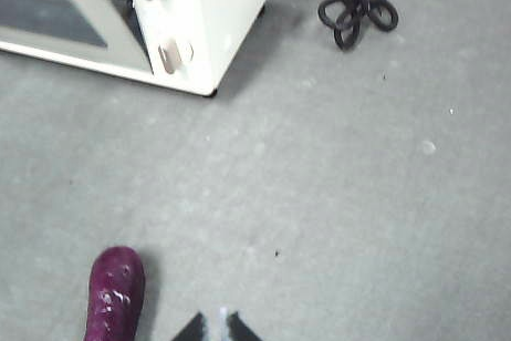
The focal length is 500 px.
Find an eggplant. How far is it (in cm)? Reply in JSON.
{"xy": [108, 329], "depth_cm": 36.1}
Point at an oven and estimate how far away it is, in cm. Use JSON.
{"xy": [211, 9], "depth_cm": 43.3}
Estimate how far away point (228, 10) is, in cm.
46.7
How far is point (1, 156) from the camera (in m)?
0.512
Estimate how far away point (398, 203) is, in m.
0.436
